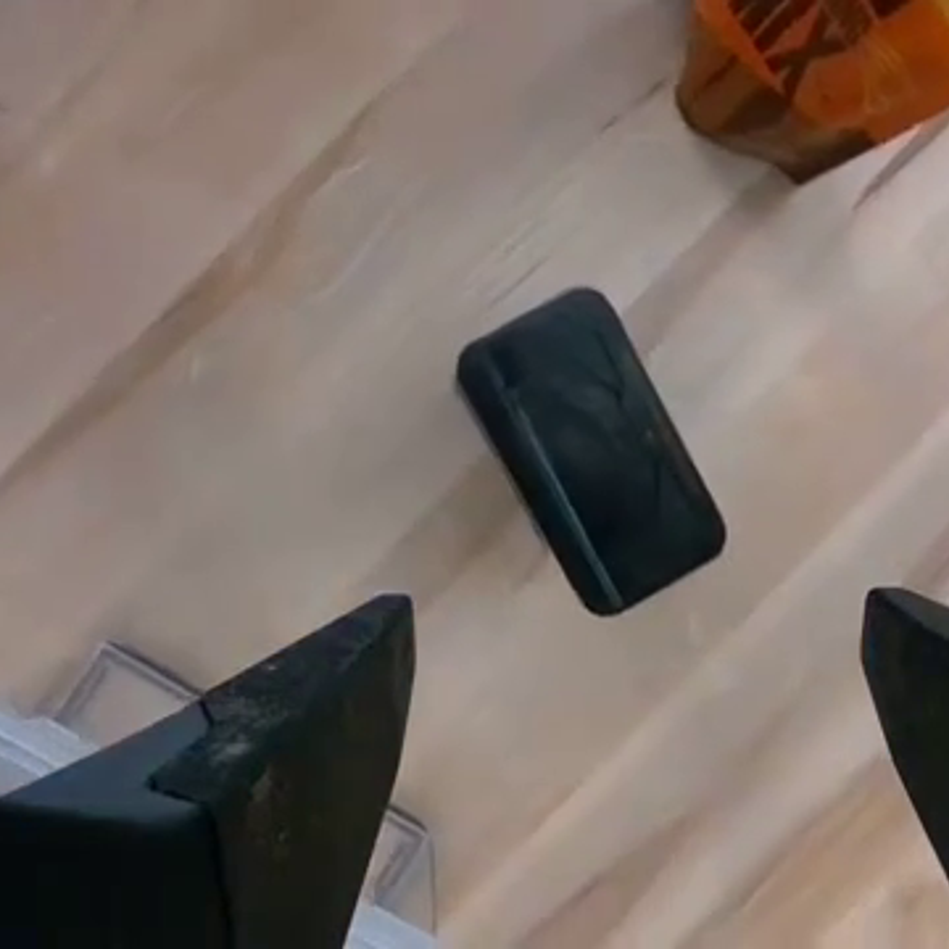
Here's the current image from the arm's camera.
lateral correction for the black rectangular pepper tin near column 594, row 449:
Left: 0.2 cm
